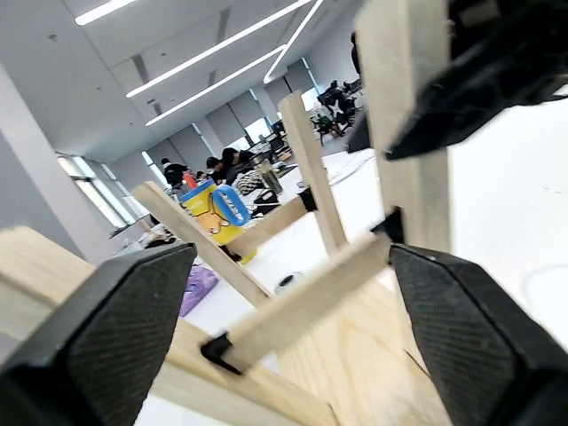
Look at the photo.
So which is further, the crossbar located at x=301, y=301 or the point at x=117, y=377?

The crossbar located at x=301, y=301 is the farther one.

So which is further, the point at x=375, y=381 or the point at x=151, y=327?

The point at x=375, y=381 is the farther one.

So which is further, the point at x=220, y=402 or the point at x=346, y=367?

The point at x=346, y=367 is the farther one.

What distance is the point at x=383, y=346 from the camera at?

That's 24.8 cm.

i need the depth for the point at x=373, y=336

Around 26.3 cm.

Compute the norm of the vector from the crossbar located at x=301, y=301 to the point at x=220, y=402.

roughly 6.5 cm

The point at x=383, y=346 and the point at x=346, y=367: distance?

Somewhere around 4.0 cm.

